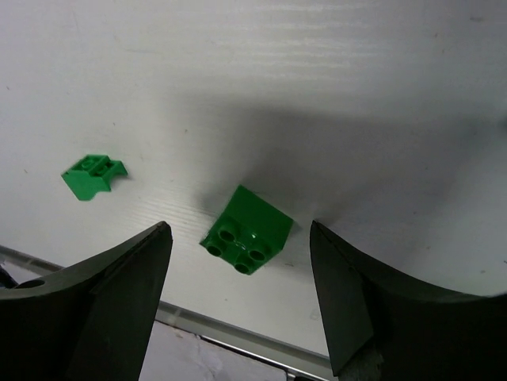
(1) Estimate how far the green lego seen at [249, 233] sits to the left or right of the gripper tips.
Solution: Right by 0.4 cm
